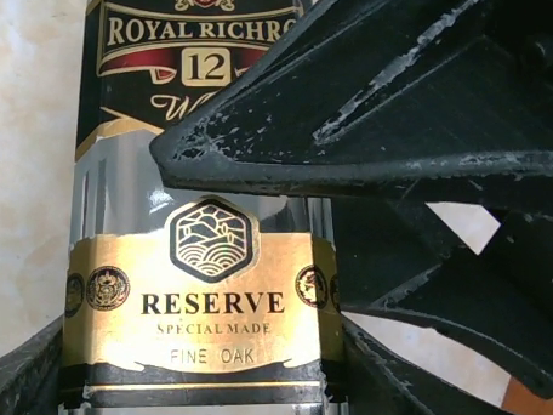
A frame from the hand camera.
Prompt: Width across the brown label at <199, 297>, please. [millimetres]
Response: 40 millimetres

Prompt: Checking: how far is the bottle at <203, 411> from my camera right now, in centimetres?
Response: 10.5 centimetres

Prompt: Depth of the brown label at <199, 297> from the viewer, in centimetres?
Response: 11.0 centimetres

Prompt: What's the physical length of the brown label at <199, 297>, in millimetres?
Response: 59 millimetres

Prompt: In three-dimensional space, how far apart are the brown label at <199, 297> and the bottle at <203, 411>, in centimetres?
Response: 2.3 centimetres

